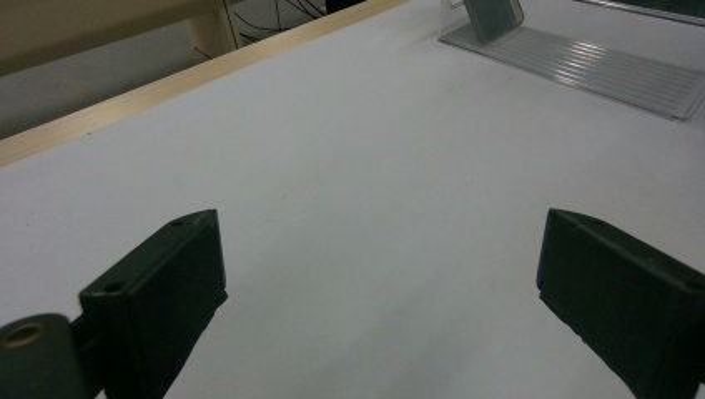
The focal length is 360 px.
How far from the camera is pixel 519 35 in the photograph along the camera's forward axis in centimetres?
42.2

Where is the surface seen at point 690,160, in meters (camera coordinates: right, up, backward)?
(0.262, 0.030, -0.277)

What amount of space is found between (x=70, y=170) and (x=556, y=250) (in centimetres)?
34.3

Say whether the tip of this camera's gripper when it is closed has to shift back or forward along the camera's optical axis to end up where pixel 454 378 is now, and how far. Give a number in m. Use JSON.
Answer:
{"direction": "forward", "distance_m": 0.060}

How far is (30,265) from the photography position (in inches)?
8.82

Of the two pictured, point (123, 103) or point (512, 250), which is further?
point (123, 103)

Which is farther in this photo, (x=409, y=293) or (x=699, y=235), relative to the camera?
(x=699, y=235)

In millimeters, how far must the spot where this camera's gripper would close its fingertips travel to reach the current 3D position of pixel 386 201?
144

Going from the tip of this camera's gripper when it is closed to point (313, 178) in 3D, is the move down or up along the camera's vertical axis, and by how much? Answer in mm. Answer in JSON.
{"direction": "up", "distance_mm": 23}

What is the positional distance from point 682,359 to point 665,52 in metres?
0.463

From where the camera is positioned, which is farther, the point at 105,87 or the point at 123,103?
the point at 105,87

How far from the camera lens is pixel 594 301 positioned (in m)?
0.080

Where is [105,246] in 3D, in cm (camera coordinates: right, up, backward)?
(-16.1, -3.1, -23.4)

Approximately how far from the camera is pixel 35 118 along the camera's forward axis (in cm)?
153.1

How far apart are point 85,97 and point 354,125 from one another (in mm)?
1859

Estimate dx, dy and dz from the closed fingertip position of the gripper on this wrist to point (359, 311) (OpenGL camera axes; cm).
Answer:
(-0.6, -5.5, -8.6)

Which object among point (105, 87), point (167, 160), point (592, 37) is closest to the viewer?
point (167, 160)

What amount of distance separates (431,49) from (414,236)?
10.97 inches

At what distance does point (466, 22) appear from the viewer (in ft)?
1.460

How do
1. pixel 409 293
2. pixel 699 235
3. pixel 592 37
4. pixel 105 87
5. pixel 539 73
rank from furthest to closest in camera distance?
pixel 105 87 → pixel 592 37 → pixel 539 73 → pixel 699 235 → pixel 409 293

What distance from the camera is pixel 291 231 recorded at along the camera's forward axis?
0.240m

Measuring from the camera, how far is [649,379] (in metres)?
0.067

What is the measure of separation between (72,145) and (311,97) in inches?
8.47

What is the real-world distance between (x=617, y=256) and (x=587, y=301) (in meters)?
0.014

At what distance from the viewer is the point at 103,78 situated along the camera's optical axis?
1771 mm

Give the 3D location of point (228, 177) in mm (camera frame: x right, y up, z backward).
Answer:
(-96, 17, -278)

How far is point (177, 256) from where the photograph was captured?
7.1 centimetres
